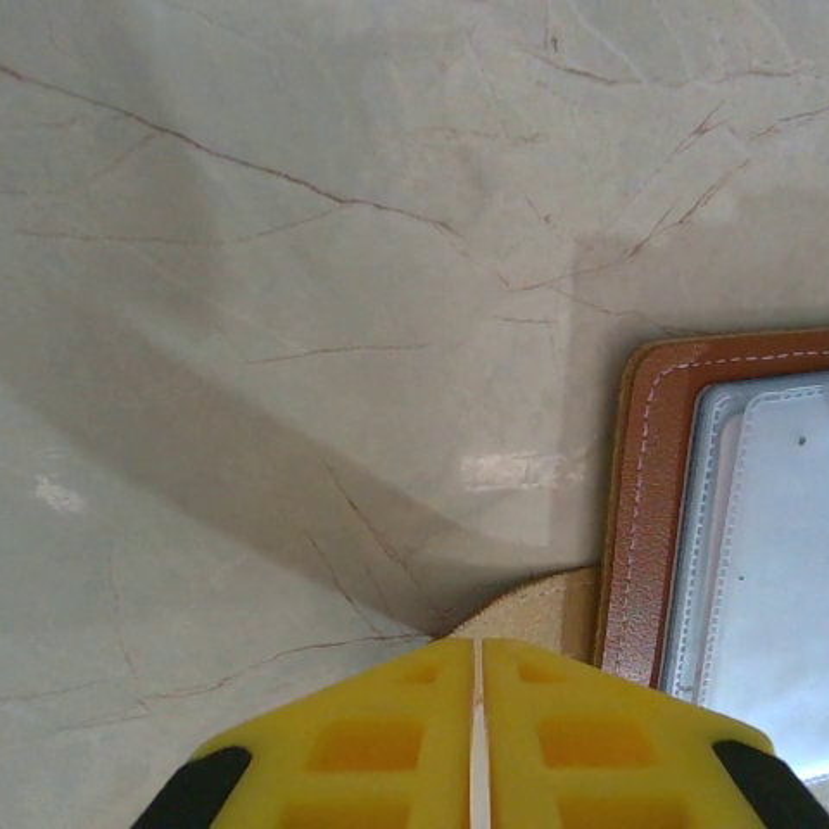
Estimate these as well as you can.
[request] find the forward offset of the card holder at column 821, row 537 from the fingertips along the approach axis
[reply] Still 2.9cm.
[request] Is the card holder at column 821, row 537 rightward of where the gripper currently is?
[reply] Yes
